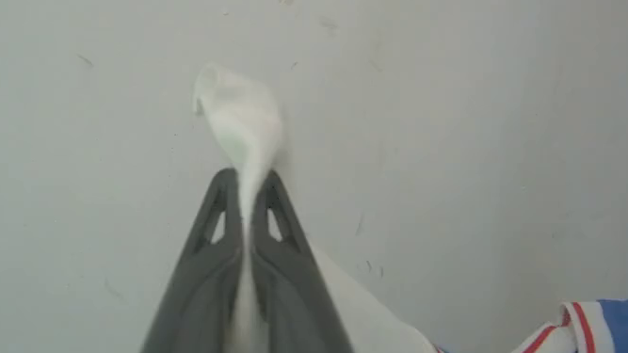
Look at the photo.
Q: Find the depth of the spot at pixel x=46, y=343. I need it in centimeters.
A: Roughly 44.2 centimeters.
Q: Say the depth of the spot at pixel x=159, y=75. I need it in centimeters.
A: Roughly 38.9 centimeters.
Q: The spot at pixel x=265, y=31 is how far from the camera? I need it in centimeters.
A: Roughly 40.6 centimeters.
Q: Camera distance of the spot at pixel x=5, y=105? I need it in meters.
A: Roughly 0.351 meters.
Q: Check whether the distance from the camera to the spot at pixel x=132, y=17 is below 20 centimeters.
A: No.
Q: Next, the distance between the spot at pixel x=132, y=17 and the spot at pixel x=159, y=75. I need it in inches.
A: Roughly 2.1 inches.
